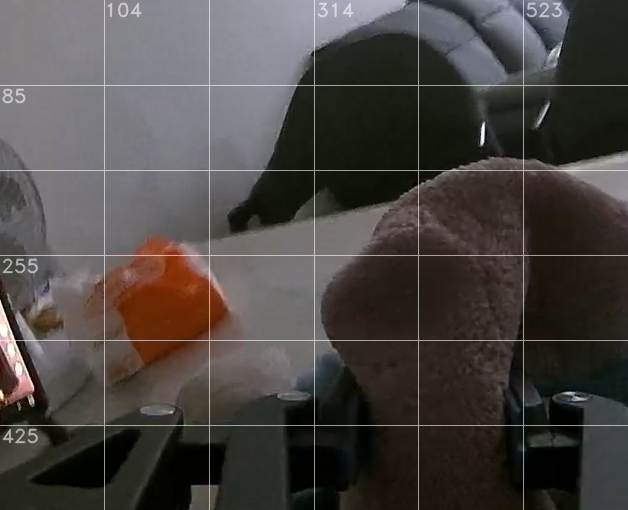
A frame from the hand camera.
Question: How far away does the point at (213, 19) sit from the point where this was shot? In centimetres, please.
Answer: Roughly 130.4 cm from the viewpoint.

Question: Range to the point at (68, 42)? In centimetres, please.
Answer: It's 100.1 cm away.

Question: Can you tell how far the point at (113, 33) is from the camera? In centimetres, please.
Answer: 108.5 cm from the camera.

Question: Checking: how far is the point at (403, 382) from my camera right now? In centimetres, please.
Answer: Estimated at 11.1 cm.

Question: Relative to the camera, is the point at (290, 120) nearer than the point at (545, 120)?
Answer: no

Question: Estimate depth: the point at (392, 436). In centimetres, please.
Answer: Somewhere near 10.9 cm.

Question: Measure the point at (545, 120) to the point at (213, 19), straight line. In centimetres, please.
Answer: ~74.6 cm

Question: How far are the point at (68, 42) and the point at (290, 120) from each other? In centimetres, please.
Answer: Somewhere around 50.4 cm.

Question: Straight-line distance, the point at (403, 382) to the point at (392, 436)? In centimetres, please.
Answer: Around 1.0 cm.

